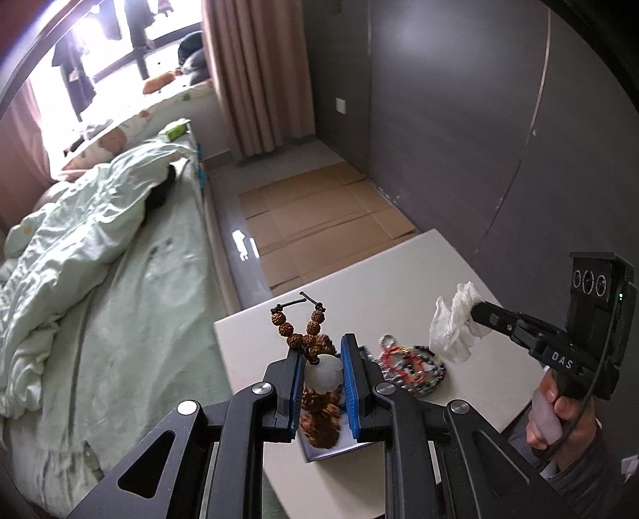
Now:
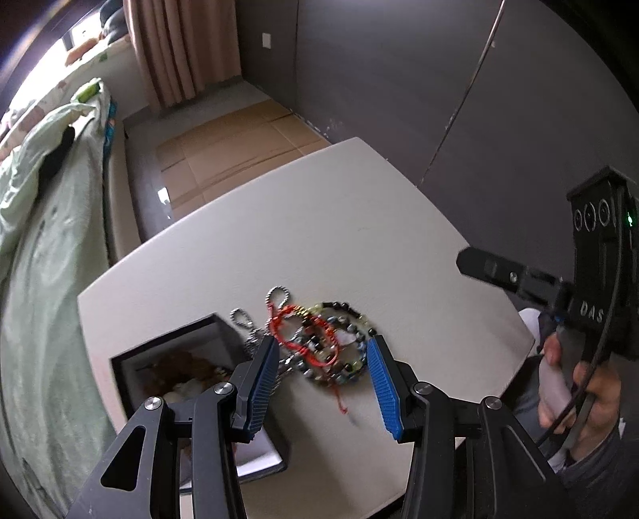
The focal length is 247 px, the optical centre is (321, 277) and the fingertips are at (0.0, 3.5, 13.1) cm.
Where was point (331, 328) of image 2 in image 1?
[420, 361]
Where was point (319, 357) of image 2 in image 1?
[411, 377]
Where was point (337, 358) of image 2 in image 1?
[422, 378]
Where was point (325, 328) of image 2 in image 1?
[416, 361]
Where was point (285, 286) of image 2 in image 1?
[391, 334]
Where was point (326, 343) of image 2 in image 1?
[416, 369]
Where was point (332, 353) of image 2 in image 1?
[419, 375]
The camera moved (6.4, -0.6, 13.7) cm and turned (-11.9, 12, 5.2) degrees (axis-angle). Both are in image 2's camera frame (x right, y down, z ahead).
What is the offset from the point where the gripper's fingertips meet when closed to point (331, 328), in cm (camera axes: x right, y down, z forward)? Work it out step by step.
In image 1: (420, 361)
Lens distortion: too large to triangulate
Depth by eye ≈ 19.3 cm
Right of the camera = (x − centre x) × depth / focal length = (331 − 321) × 19.3 / 247 = 0.8 cm
Down from the camera = (y − centre y) × depth / focal length = (328 − 277) × 19.3 / 247 = 4.0 cm
Offset = (right, down, depth) − fingertips = (0.8, 4.0, 19.3) − (0.0, 3.5, 13.1) = (0.8, 0.5, 6.2) cm
Between the fingers? no
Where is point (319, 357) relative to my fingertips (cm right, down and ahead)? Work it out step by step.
In image 1: (411, 377)
Lens distortion: too large to triangulate
Depth by eye ≈ 19.2 cm
Right of the camera ≈ -0.2 cm
Down from the camera ≈ 6.4 cm
Offset = (right, down, depth) − fingertips = (-0.2, 6.4, 19.2) − (0.0, 3.5, 13.1) = (-0.2, 2.9, 6.1) cm
Between the fingers? no
